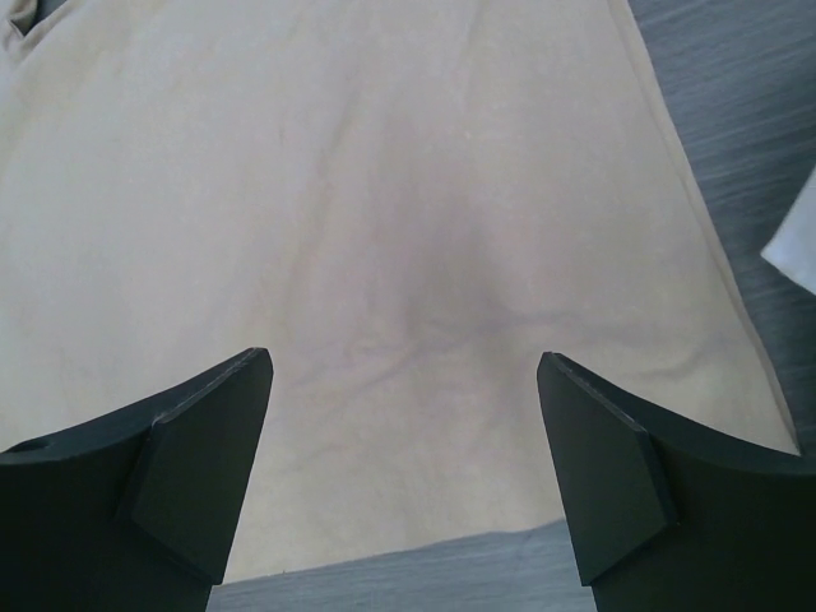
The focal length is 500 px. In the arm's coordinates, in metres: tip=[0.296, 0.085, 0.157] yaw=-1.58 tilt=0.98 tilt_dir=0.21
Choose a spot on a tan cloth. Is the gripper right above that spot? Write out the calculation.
Tan cloth: at (417, 196)
Spot straight below the gripper: (480, 354)
Error right in the picture: about -0.037 m
Error up in the picture: about 0.093 m
Picture right, in the arm's axes = (cos(yaw), sin(yaw)) = (cos(-1.58), sin(-1.58)) = (-0.009, -1.000)
Picture up, in the arm's axes = (-sin(yaw), cos(yaw)) = (1.000, -0.009)
Move = error right * picture right + error up * picture up = -0.037 * (-0.009, -1.000) + 0.093 * (1.000, -0.009) = (0.093, 0.036) m
Target = tip + move = (0.296, 0.085) + (0.093, 0.036) = (0.389, 0.121) m
Distance to move = sqrt(0.093^2 + 0.036^2) = 0.100 m
Lined up (within 0.02 m)? 0.100 >= 0.02, so no
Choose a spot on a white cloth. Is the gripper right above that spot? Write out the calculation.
White cloth: at (792, 249)
Spot straight below the gripper: (480, 354)
Error right in the picture: about 0.133 m
Error up in the picture: about 0.044 m
Picture right, in the arm's axes = (cos(yaw), sin(yaw)) = (cos(-1.58), sin(-1.58)) = (-0.009, -1.000)
Picture up, in the arm's axes = (-sin(yaw), cos(yaw)) = (1.000, -0.009)
Move = error right * picture right + error up * picture up = 0.133 * (-0.009, -1.000) + 0.044 * (1.000, -0.009) = (0.043, -0.133) m
Target = tip + move = (0.296, 0.085) + (0.043, -0.133) = (0.339, -0.048) m
Distance to move = sqrt(0.043^2 + (-0.133)^2) = 0.140 m
Lined up (within 0.02 m)? 0.140 >= 0.02, so no
